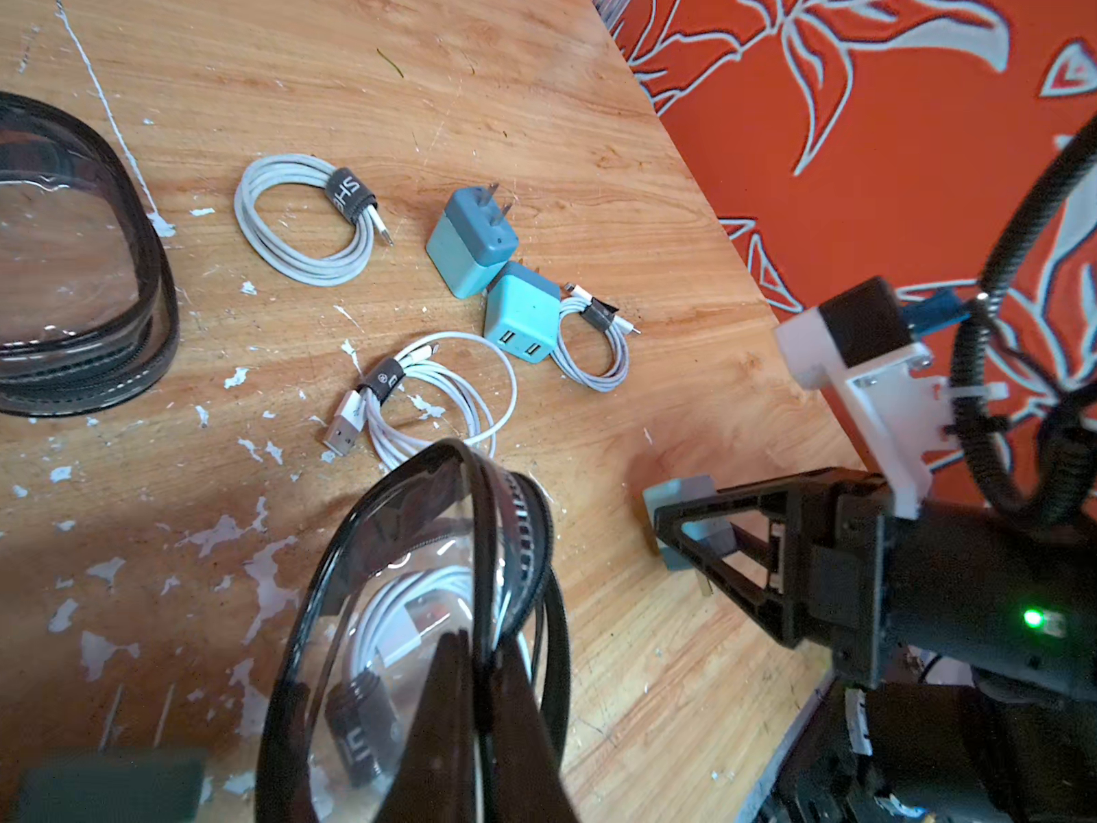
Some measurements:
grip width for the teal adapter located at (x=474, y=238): 50 millimetres
